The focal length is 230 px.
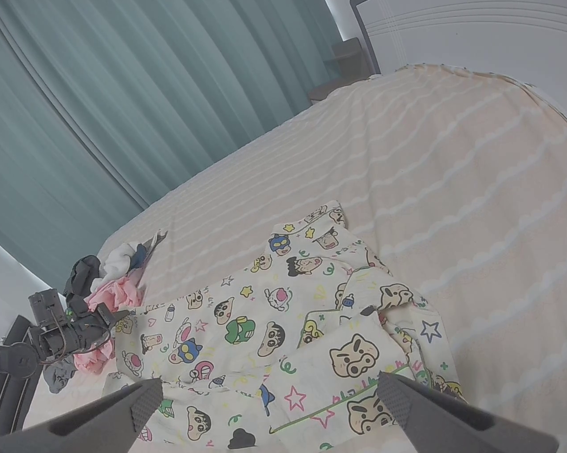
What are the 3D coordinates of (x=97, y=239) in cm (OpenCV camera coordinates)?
(-156.5, 5.5, 158.2)

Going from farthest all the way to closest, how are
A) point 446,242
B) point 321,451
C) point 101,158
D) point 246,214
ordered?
point 101,158
point 246,214
point 446,242
point 321,451

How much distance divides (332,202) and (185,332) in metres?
0.370

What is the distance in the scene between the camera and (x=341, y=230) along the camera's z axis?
380mm

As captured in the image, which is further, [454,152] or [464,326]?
[454,152]

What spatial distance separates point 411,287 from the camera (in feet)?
0.893

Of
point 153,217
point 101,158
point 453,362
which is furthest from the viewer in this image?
point 101,158

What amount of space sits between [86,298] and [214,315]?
0.434 metres

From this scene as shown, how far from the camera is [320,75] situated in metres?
1.454

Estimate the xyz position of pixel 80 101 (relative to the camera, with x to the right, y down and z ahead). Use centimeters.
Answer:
(-127.0, -87.7, 108.3)

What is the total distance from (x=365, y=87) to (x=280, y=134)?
17.63 inches

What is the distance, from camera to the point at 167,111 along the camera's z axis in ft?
4.213

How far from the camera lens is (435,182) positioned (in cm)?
36.7

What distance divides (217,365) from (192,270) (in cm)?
29.2

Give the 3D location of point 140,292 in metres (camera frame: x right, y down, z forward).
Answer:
(-0.398, 0.174, 0.547)

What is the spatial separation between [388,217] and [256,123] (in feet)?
4.285

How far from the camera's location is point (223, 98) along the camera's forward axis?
4.360 feet

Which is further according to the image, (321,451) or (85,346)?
(85,346)

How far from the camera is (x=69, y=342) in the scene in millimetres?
261

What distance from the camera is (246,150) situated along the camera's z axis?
44.45 inches

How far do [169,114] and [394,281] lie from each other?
1.545 meters

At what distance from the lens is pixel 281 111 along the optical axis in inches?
57.15

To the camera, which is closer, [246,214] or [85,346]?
[85,346]
